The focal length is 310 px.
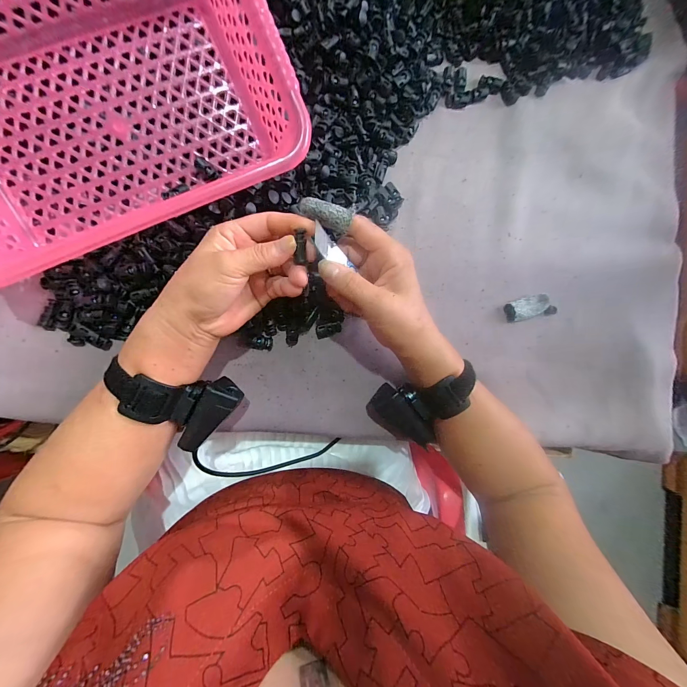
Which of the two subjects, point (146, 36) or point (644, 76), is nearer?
point (146, 36)

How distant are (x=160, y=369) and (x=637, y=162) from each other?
2.064 ft

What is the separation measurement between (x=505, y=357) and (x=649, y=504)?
1.197m

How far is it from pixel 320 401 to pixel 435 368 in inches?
5.18

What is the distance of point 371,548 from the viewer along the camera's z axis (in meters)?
0.223

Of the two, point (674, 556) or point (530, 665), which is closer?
point (530, 665)

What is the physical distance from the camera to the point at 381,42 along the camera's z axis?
1.083ft

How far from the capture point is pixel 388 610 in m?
0.187

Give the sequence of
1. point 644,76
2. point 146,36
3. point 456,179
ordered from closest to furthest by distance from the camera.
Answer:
point 146,36 → point 456,179 → point 644,76

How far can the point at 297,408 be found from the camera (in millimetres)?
333

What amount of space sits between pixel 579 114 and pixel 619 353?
1.041 ft

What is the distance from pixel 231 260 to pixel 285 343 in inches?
4.85

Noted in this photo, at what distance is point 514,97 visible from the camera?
1.282 ft

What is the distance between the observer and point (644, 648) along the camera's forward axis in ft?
0.584

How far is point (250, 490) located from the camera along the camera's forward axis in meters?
0.316

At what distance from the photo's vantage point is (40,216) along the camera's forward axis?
0.296m

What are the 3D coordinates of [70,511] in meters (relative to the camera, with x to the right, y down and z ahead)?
(-0.218, 0.134, 0.246)

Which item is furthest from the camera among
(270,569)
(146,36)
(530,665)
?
(146,36)

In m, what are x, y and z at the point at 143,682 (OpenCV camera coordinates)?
(-0.096, 0.163, 0.148)

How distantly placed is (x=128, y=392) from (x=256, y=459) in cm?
18.4

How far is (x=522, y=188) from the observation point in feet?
1.296

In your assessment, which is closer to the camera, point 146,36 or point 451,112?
point 146,36

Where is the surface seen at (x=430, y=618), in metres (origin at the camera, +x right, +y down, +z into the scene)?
(0.053, 0.169, 0.189)
